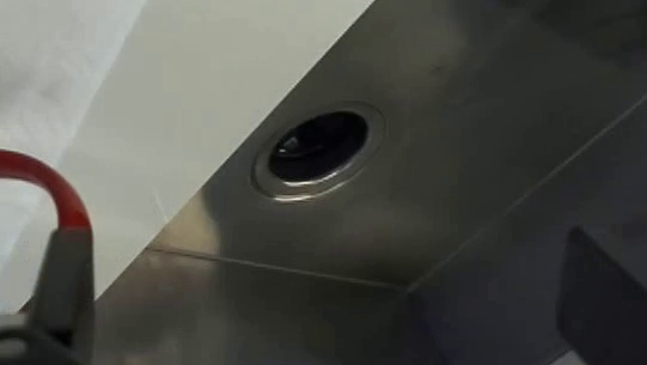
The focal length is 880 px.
(1) Checking: how far is the point at [93, 11] from my camera right now, in centimeters? Round it. Reply in plain English.
Solution: 28 cm, roughly.
(2) depth of the point at [351, 297] relative to the point at [120, 322], how much more
In centimeters, please. Round it. Reply in plain English.
Solution: About 23 cm.
(3) Give me the range from the camera to the point at [54, 85]. In centimeters, please. Round it. Reply in plain English.
Solution: I'd estimate 30 cm.
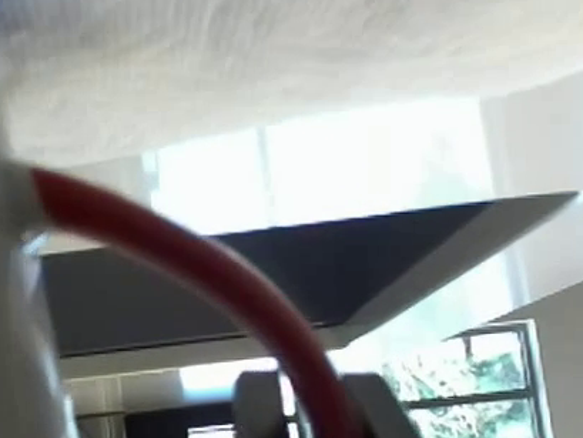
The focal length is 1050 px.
(4) Checking: how far is the point at [200, 408] from my camera right now, in centimeters? Round it. Reply in plain English.
Solution: 169 cm, roughly.
(5) Give me the range from the camera to the point at [171, 425]. In centimeters, please. Round it. Reply in plain English.
Solution: I'd estimate 168 cm.
